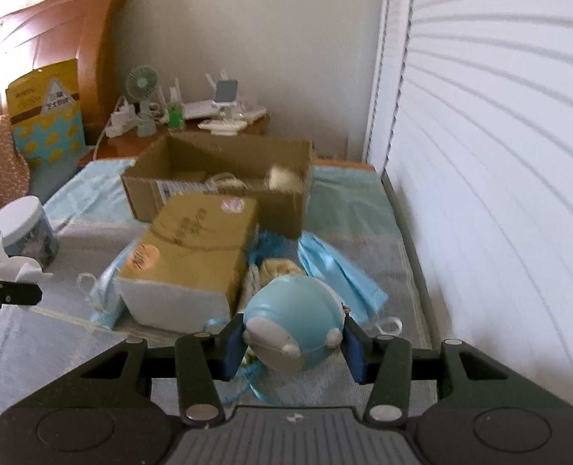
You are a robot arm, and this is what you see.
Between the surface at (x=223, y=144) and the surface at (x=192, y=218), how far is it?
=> Roughly 195 mm.
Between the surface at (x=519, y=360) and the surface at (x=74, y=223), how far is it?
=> Roughly 516 mm.
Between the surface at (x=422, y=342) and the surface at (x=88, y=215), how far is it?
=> Roughly 454 mm.
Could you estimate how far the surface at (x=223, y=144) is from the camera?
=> 433 mm.
